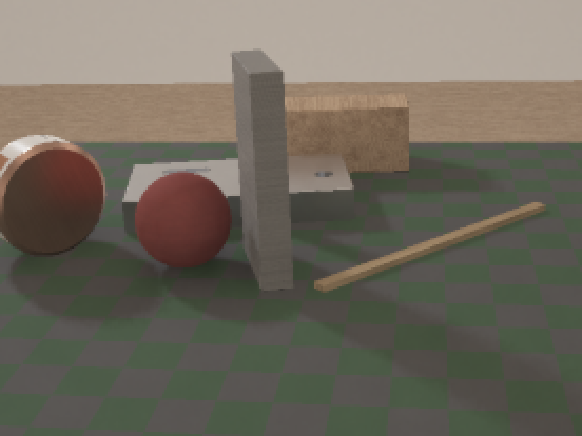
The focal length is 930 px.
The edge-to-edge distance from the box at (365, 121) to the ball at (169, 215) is 0.166 meters.
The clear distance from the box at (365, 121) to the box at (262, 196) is 0.167 meters.
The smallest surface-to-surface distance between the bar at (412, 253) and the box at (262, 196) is 0.014 meters.
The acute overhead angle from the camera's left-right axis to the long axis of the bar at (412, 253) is 36 deg.
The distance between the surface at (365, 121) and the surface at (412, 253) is 0.202 meters.
